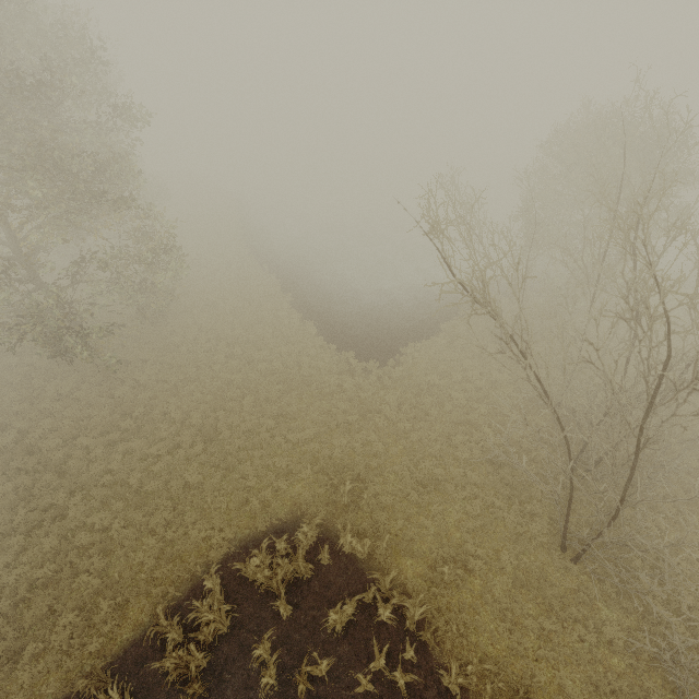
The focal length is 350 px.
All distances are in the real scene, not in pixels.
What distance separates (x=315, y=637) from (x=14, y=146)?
67.1 feet

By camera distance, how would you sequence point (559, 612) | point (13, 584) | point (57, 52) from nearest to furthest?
point (559, 612)
point (13, 584)
point (57, 52)

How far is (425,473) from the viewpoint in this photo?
14.3 metres

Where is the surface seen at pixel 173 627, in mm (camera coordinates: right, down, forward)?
(-5023, 7916, 9953)

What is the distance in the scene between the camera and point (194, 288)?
2689 centimetres

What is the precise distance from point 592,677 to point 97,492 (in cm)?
1752

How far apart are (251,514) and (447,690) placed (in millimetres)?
8043

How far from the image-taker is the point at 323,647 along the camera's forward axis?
10297mm

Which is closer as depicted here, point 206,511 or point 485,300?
point 485,300

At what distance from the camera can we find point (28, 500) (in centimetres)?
1374

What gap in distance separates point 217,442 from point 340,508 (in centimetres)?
641

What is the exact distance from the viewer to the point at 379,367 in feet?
65.1

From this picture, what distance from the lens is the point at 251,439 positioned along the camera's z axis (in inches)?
614

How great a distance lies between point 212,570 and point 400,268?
25115 mm

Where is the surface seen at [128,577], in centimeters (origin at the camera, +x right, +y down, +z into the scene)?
(-736, 758, 1163)

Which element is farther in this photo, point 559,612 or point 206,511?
point 206,511

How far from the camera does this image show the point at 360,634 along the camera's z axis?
414 inches

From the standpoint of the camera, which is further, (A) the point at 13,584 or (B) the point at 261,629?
(A) the point at 13,584

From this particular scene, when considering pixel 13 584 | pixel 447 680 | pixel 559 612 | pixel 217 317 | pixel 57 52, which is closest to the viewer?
pixel 447 680

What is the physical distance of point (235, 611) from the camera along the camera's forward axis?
1103cm

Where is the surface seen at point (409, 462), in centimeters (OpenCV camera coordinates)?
(250, 476, 1470)
